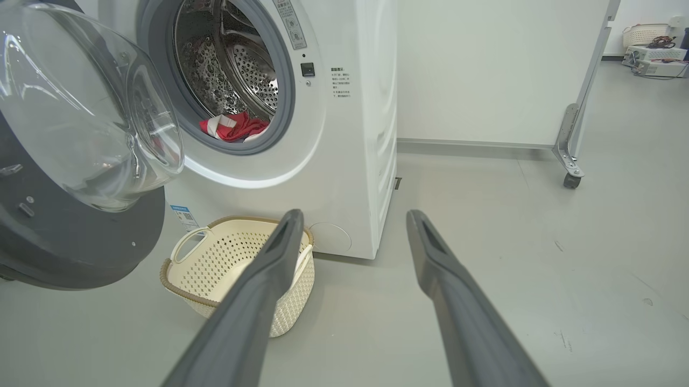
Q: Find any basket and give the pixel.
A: (215, 269)
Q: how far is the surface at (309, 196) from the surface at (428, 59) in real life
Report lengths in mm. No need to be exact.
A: ~665 mm
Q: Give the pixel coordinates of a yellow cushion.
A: I can't tell, because I don't see any yellow cushion.
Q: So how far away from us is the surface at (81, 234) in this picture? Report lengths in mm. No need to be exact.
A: About 290 mm from the camera.
